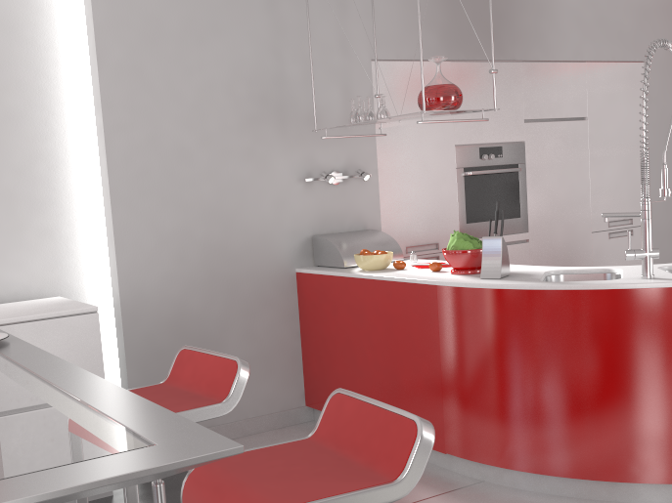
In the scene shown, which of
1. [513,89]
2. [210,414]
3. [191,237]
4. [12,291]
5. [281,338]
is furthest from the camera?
[513,89]

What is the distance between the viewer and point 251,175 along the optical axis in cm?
469

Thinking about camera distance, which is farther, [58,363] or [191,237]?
[191,237]

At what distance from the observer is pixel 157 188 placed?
4.39 meters

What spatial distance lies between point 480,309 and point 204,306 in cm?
157

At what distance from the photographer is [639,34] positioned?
639 cm

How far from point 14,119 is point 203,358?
216 cm

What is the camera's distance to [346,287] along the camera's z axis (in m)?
4.46

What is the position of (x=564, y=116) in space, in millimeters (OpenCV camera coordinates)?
(1532, -904, 6004)

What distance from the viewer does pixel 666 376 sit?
11.1 ft

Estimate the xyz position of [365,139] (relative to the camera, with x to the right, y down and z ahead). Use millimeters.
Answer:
(167, -652, 5101)

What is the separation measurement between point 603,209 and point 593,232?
0.19m

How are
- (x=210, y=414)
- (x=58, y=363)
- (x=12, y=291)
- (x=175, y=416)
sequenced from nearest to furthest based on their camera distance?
(x=175, y=416) < (x=58, y=363) < (x=210, y=414) < (x=12, y=291)

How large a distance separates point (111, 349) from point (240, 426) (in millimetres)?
817

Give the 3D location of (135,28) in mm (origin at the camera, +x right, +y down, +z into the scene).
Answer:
(-999, -1111, 4307)

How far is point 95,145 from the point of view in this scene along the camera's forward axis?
4418 mm

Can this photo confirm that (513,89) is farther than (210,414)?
Yes

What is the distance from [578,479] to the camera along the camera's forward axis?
351 cm

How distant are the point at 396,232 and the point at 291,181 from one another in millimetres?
787

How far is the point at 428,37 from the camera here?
5339mm

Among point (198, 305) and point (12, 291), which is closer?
point (12, 291)

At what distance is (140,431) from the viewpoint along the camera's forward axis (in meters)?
1.26

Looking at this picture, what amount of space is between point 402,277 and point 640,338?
111 centimetres
